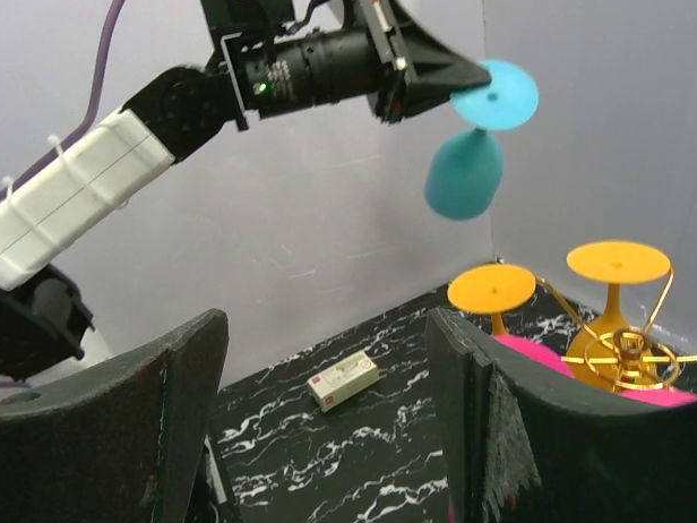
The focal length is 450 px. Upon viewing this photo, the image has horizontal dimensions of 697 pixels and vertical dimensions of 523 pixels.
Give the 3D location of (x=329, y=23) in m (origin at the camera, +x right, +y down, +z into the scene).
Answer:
(-0.031, -0.388, 0.724)

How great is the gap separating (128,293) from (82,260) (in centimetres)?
8.7

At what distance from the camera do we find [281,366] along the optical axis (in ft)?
2.812

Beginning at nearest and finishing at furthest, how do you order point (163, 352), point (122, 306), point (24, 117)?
point (163, 352)
point (24, 117)
point (122, 306)

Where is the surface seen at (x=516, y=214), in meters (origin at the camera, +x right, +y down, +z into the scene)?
(0.364, -0.102, 0.962)

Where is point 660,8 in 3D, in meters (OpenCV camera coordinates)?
(0.423, -0.343, 0.600)

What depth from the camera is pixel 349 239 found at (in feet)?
2.910

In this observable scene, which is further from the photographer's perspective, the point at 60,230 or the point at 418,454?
the point at 418,454

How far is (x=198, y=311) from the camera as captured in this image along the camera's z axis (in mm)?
800

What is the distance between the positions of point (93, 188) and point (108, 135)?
4.4 cm

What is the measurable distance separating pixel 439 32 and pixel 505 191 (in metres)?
0.356

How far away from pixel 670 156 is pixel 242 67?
2.101ft

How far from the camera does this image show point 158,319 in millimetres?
773

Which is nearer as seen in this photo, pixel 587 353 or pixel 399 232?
pixel 587 353

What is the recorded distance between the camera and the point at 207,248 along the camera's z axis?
766 millimetres

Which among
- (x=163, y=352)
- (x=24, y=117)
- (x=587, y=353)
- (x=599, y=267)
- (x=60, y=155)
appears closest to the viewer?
(x=163, y=352)

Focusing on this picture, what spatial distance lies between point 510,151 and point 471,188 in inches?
20.42

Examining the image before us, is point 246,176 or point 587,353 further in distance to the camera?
point 246,176

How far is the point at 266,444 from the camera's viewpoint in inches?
27.44

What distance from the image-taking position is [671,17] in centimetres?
59.4

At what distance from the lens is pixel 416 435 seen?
2.168 feet

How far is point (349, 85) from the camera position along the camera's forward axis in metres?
0.368

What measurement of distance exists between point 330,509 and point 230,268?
0.427m
